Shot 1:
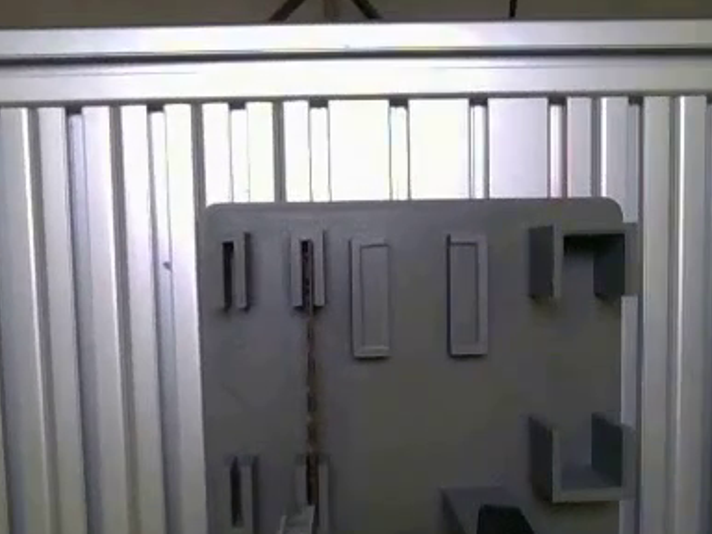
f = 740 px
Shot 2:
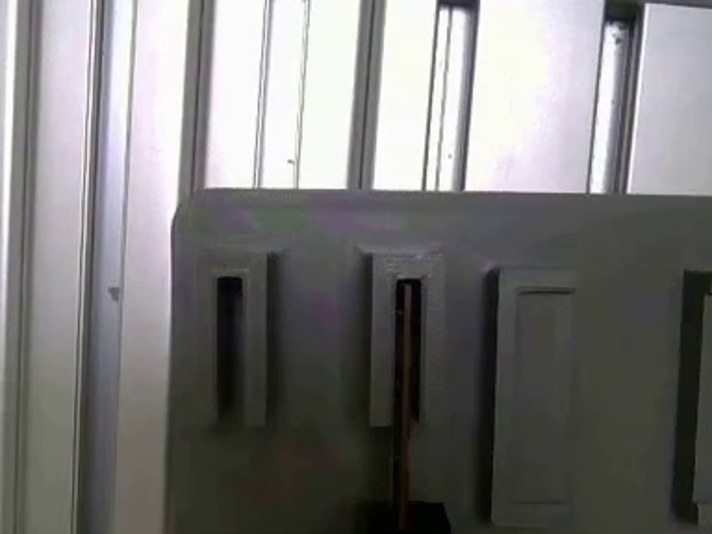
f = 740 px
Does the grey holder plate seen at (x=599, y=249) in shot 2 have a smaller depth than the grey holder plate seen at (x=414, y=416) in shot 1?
yes
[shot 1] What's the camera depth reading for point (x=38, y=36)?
0.356 m
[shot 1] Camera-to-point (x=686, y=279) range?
0.373 m
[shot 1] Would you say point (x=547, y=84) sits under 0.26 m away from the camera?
no
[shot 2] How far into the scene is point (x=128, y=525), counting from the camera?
0.172 m
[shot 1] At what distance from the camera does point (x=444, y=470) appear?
0.359 m
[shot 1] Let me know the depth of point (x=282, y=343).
0.355 m
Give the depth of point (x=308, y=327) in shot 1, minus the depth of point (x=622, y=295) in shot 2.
0.181 m
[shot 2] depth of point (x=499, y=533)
0.168 m
